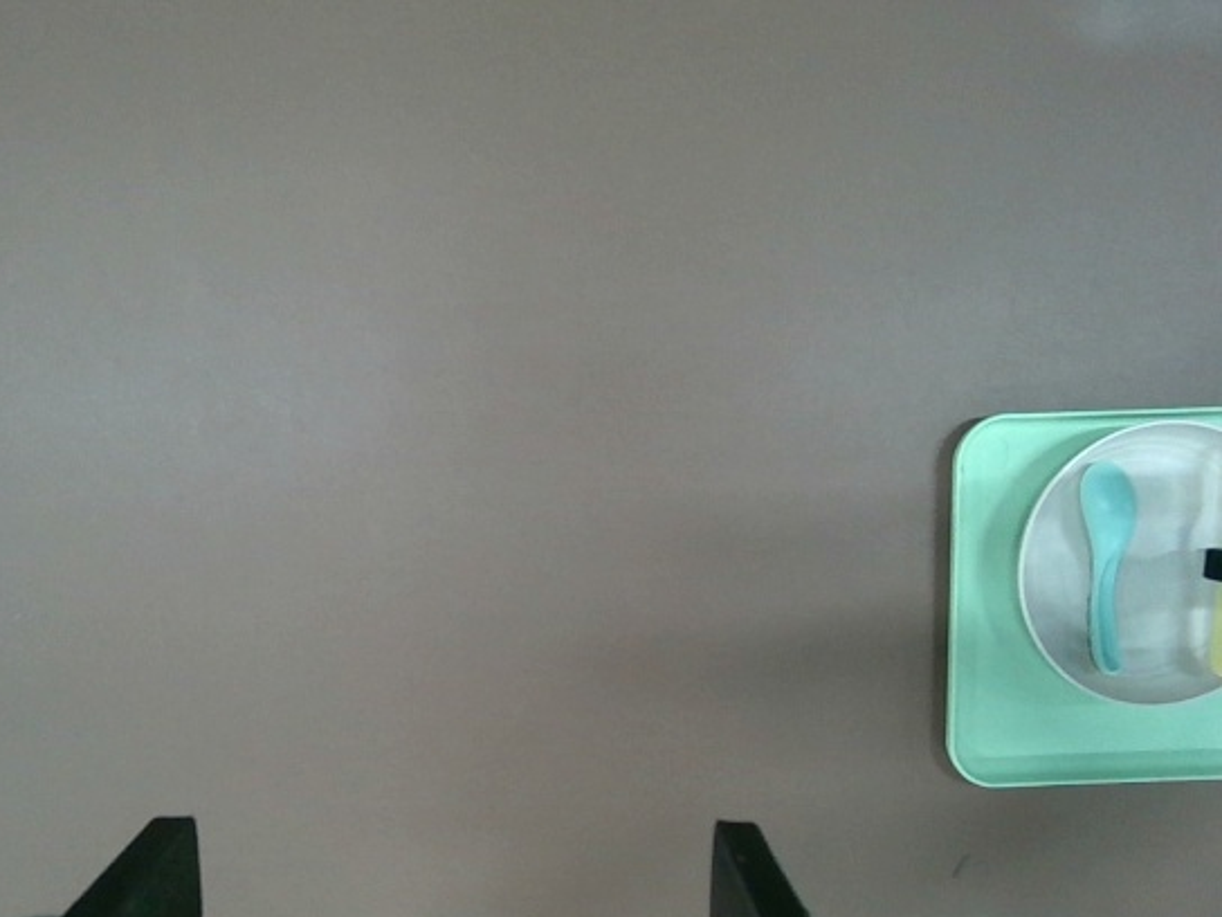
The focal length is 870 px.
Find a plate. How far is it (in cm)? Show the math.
Position in the image: (1169, 459)
Opposite edges: (1119, 432), (1119, 700)
Size in pixels = 700 − 432 = 268 px
Actual size ≈ 18.6 cm
Distance from the camera = focal length × actual size ÷ size in pixels = 870 × 18.6 ÷ 268 = 60.4 cm
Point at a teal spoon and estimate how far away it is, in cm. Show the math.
Position in the image: (1110, 500)
Opposite edges: (1108, 464), (1108, 673)
Size in pixels = 673 − 464 = 209 px
Actual size ≈ 14.5 cm
Distance from the camera = focal length × actual size ÷ size in pixels = 870 × 14.5 ÷ 209 = 60.4 cm
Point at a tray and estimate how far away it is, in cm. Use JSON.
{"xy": [1025, 729], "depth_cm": 62.1}
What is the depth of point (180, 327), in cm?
59.3
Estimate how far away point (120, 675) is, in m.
0.616
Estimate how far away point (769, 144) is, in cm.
58.5
